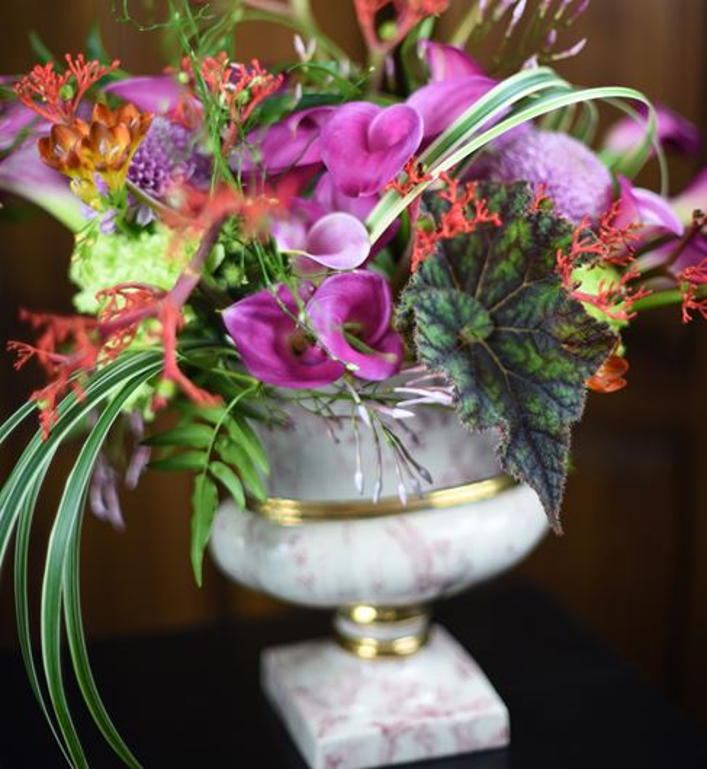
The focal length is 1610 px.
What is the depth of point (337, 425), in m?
0.86
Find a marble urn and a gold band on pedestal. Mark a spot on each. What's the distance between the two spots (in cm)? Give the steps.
Marble urn: pixel (379, 588), depth: about 88.5 cm
Gold band on pedestal: pixel (382, 507), depth: about 88.0 cm
Offset across the image: about 4.5 cm
Depth offset = 88.5 - 88.0 = 0.5 cm
Straight-line distance = sqrt(offset across the image^2 + depth offset^2) = sqrt(4.5^2 + 0.5^2) = 4.5 cm
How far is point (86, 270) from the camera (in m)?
0.85
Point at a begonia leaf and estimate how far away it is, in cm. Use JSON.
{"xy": [510, 334], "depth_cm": 78.4}
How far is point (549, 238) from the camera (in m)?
0.77
